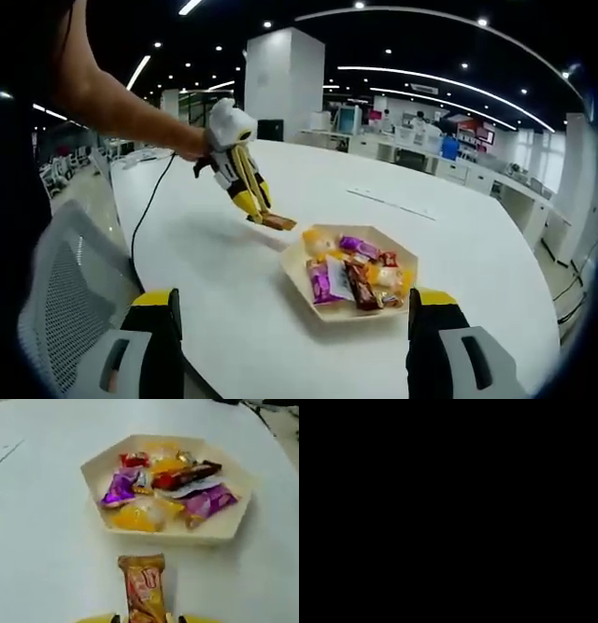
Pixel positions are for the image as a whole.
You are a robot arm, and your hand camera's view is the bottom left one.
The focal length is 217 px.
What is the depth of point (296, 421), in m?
2.855
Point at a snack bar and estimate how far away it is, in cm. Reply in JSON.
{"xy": [145, 604], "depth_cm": 13.8}
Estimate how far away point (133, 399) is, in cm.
56.2
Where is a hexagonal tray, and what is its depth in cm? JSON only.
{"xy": [217, 525], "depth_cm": 22.8}
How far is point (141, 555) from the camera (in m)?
0.213
